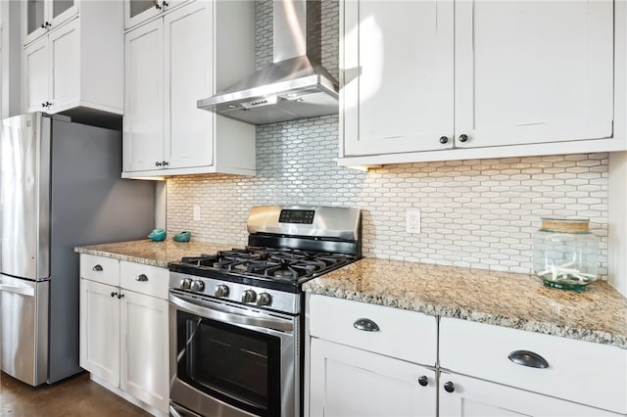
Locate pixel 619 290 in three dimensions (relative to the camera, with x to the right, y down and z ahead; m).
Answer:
(1.10, 0.29, 1.20)

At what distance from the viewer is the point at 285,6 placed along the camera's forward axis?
6.57 feet

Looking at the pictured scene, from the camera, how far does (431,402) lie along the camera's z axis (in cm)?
109

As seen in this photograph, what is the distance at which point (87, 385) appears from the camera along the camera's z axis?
2299 millimetres

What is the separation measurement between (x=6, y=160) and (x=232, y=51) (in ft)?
6.04

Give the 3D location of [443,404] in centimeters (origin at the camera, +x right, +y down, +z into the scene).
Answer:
(42, 63, 107)

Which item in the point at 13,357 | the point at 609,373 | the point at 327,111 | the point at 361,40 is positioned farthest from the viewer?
the point at 13,357

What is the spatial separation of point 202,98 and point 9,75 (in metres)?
2.08

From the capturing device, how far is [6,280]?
2385mm

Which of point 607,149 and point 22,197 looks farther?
point 22,197

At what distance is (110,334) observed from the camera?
2127 mm

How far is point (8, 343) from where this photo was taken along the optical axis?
2.39 meters

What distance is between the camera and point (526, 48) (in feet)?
4.05

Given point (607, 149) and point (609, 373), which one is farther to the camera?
point (607, 149)

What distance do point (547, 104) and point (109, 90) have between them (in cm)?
274

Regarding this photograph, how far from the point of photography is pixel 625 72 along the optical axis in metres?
1.08

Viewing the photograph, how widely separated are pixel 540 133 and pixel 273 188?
5.10 ft

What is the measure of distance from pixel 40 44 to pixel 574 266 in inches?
151

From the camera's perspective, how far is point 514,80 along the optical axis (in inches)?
49.2

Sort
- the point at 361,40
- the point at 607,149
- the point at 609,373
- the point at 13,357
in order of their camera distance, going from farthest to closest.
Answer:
the point at 13,357, the point at 361,40, the point at 607,149, the point at 609,373

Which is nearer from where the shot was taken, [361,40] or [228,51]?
[361,40]

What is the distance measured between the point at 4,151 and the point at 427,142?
293 cm

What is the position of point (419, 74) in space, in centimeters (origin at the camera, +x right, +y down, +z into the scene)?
(46, -58, 143)
